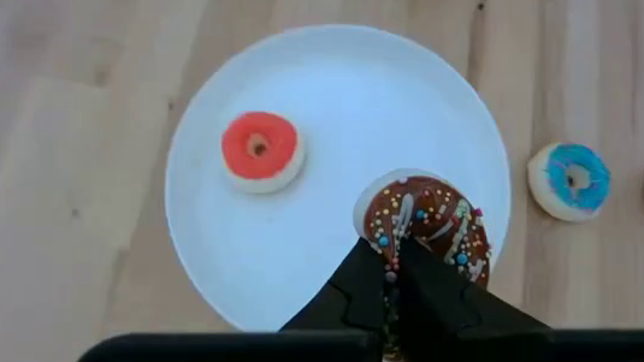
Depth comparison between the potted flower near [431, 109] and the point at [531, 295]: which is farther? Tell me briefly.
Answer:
There isn't a potted flower in this view.
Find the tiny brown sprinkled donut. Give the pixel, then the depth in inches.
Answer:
[420, 217], 4.1 inches
